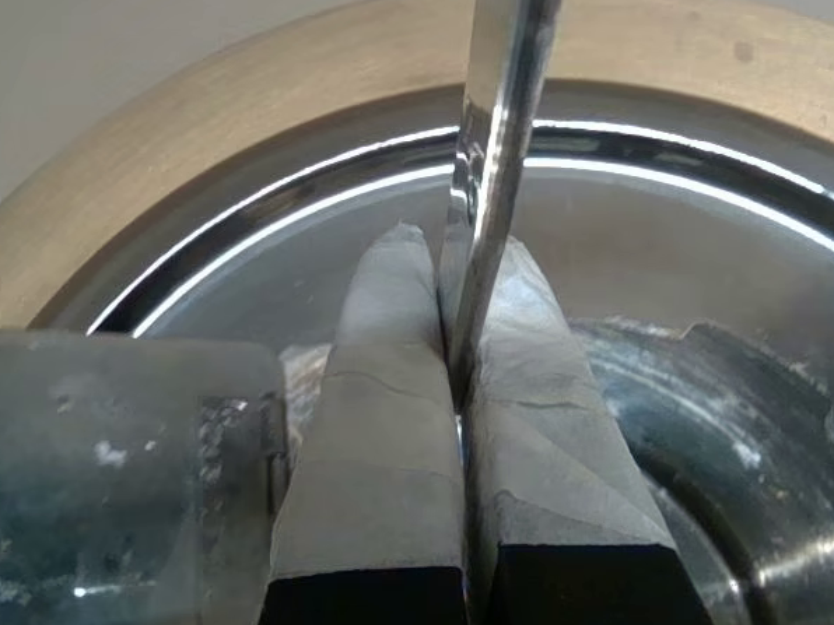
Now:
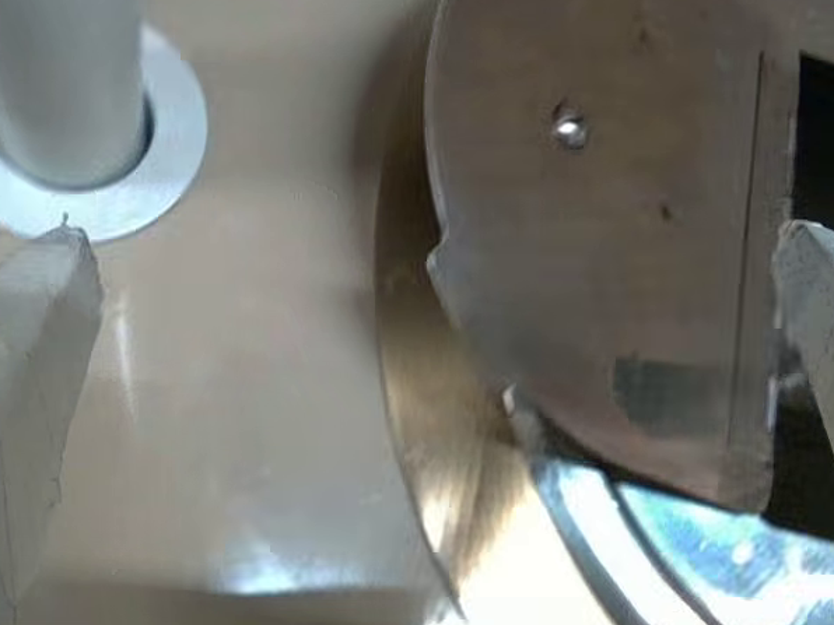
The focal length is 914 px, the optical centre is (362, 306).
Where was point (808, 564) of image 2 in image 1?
out of view
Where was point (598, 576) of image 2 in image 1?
out of view
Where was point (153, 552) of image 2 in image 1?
out of view
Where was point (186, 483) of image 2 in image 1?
out of view
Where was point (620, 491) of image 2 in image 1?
out of view
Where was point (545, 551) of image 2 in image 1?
out of view
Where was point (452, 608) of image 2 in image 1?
out of view
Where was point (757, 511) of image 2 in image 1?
out of view
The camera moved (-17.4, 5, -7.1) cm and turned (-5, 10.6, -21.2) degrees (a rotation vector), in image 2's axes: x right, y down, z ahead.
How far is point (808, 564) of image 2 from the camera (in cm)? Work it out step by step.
Same point in image 1: out of view, so can't triangulate
Estimated depth ≈ 21.2 cm
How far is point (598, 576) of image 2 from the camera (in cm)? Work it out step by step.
Same point in image 1: out of view, so can't triangulate
Estimated depth ≈ 20.1 cm
